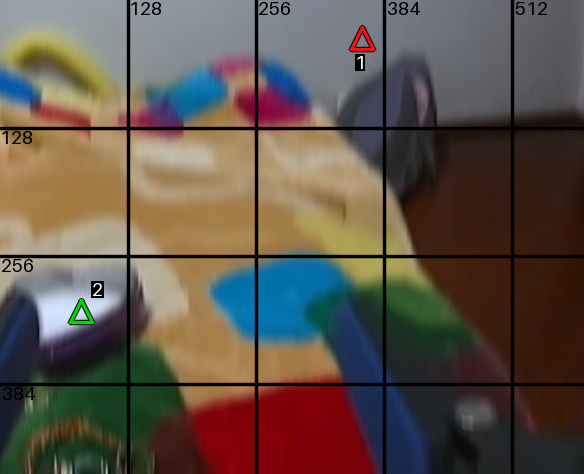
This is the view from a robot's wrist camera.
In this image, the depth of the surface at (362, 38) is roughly one hundred sixty-eight centimetres.
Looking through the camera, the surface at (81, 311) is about thirty-six centimetres away.
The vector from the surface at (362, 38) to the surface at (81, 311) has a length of one hundred fifty-three centimetres.
